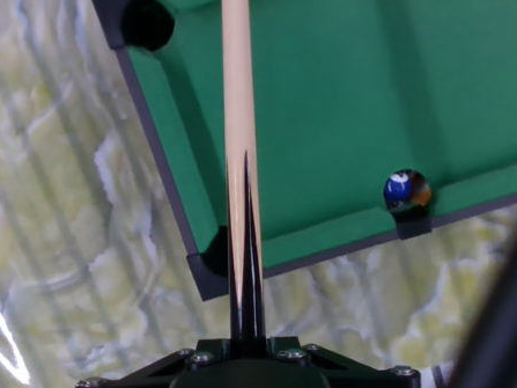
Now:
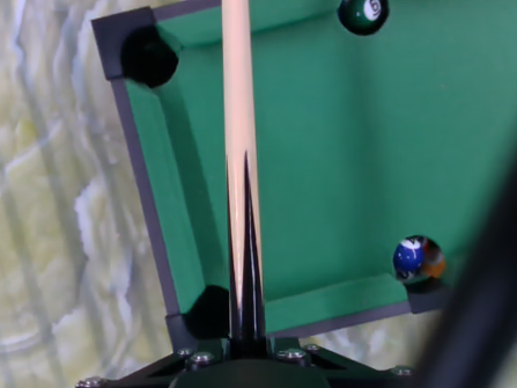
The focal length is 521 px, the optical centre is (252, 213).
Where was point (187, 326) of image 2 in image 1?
[206, 263]
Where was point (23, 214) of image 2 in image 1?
[49, 171]
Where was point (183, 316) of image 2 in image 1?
[201, 256]
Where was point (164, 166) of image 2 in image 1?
[172, 125]
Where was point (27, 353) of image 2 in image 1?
[70, 289]
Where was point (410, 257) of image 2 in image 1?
[399, 189]
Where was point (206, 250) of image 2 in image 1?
[216, 196]
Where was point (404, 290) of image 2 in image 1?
[393, 220]
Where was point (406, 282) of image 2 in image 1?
[396, 210]
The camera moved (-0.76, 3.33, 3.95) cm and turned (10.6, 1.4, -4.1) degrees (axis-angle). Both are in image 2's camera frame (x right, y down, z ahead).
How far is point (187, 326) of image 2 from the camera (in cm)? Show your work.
Match in image 1: (206, 263)
Lens distortion: small
Without the rotation = (206, 263) rotated by (-10.6, -1.4, 4.1) degrees = (184, 359)
Parallax in y = 359 − 326 = 33 px
Pixels from centre = 359 − 213 = 146 px
Depth = (focal length × move down − pixels from centre × move ahead) / parallax = (521 × 3.33 − 146 × 3.95) / 33 = (1734.93 − 576.7) / 33 = 1158.23 / 33 = 35.1 cm
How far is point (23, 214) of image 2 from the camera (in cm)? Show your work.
Match in image 1: (49, 171)
Lens distortion: small
Without the rotation = (49, 171) rotated by (-10.6, -1.4, 4.1) degrees = (34, 253)
Parallax in y = 253 − 214 = 39 px
Pixels from centre = 253 − 213 = 40 px
Depth = (focal length × move down − pixels from centre × move ahead) / parallax = (521 × 3.33 − 40 × 3.95) / 39 = (1734.93 − 158) / 39 = 1576.93 / 39 = 40.4 cm
